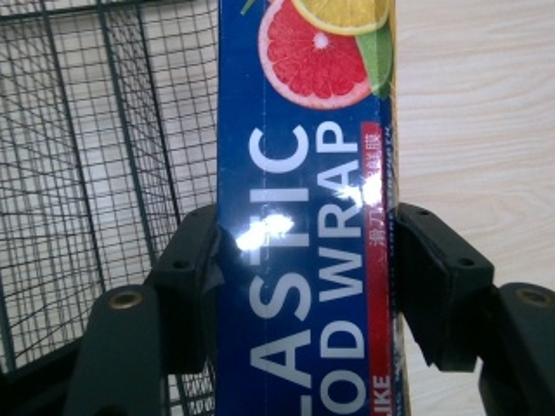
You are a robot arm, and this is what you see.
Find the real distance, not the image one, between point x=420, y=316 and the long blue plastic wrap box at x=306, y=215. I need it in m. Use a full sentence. Between point x=420, y=316 and the long blue plastic wrap box at x=306, y=215, the distance is 0.032 m.
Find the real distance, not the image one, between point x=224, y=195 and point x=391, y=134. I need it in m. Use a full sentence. Between point x=224, y=195 and point x=391, y=134, the distance is 0.038 m.
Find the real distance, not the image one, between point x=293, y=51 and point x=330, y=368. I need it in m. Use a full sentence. Between point x=293, y=51 and point x=330, y=368, the distance is 0.067 m.
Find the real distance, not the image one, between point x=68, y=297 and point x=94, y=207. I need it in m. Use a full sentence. Between point x=68, y=297 and point x=94, y=207, the distance is 0.080 m.
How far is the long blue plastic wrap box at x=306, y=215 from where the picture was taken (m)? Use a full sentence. The distance between the lens and the long blue plastic wrap box at x=306, y=215 is 0.078 m.
